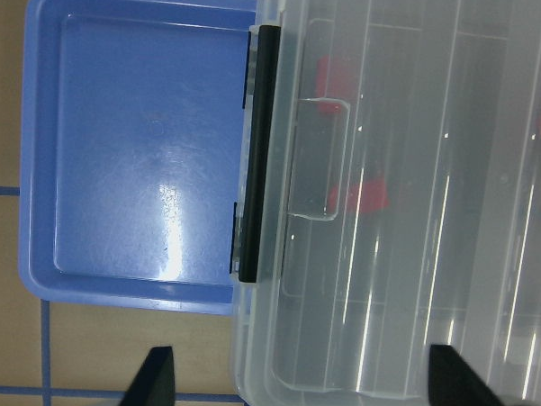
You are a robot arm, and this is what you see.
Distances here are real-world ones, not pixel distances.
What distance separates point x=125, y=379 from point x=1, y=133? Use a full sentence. The direct distance between point x=125, y=379 and point x=1, y=133 works out to 12.3 in.
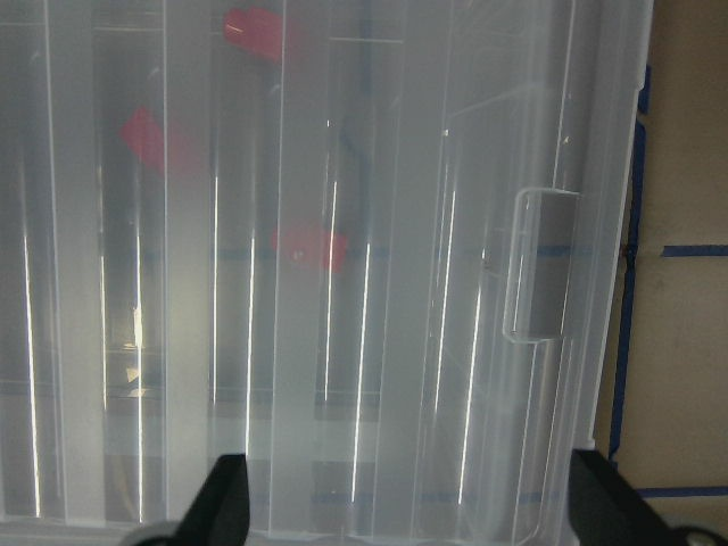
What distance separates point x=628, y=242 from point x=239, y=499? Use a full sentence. The direct distance between point x=628, y=242 and point x=239, y=499 works out to 17.4 in.
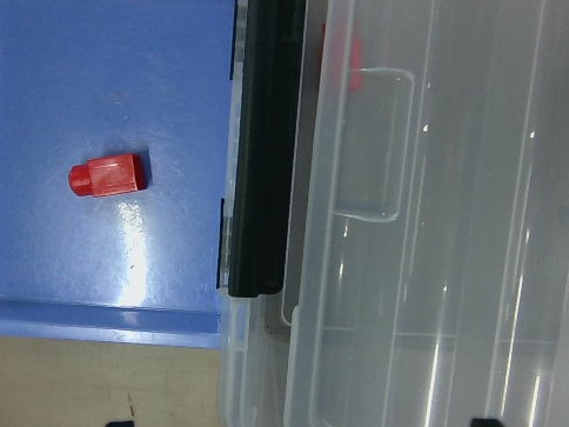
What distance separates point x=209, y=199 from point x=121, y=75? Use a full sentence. The direct distance between point x=209, y=199 and point x=121, y=75 works out to 5.1 in.
